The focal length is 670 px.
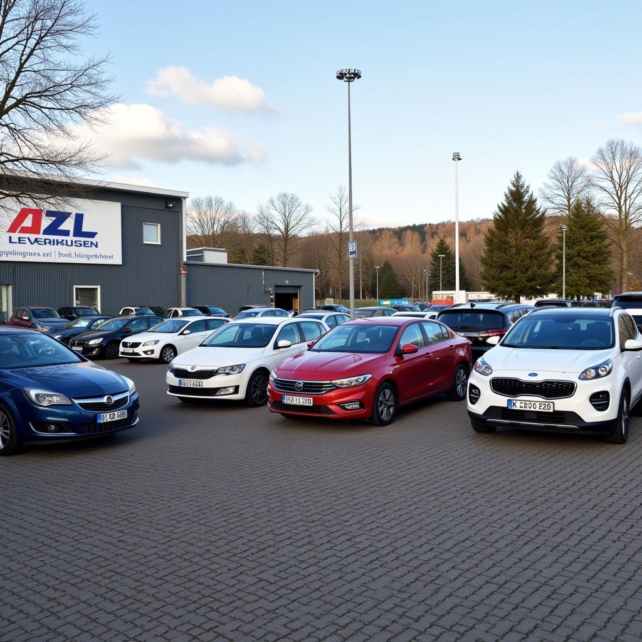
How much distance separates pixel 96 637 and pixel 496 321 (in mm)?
13105

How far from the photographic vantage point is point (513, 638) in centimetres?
356

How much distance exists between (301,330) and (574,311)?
5.35 meters

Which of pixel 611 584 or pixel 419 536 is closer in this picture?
pixel 611 584

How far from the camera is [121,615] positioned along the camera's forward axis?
3885 millimetres

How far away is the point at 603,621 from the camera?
3746mm

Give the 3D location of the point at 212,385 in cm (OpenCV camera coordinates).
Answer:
(-181, 109, 1119)

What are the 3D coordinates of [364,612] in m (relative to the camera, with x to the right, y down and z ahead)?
(0.25, 1.69, 3.87)

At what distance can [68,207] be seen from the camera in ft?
110

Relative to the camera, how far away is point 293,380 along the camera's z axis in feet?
31.6

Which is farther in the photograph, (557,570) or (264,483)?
(264,483)

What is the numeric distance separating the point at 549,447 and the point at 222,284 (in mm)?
36366

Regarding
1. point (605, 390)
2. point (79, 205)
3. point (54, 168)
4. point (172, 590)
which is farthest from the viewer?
point (79, 205)

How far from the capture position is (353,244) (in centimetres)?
2439

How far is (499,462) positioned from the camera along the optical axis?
749 cm

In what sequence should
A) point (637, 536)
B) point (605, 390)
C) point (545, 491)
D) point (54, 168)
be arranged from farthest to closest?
point (54, 168)
point (605, 390)
point (545, 491)
point (637, 536)

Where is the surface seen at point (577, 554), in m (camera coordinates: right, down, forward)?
(1.83, 1.66, 4.75)

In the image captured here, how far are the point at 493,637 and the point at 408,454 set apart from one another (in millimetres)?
4425

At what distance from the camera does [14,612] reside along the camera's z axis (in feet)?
13.0

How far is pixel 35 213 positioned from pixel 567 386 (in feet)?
101

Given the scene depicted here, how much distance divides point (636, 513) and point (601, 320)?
433 cm

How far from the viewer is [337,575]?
442 cm

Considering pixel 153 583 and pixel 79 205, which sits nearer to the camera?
pixel 153 583
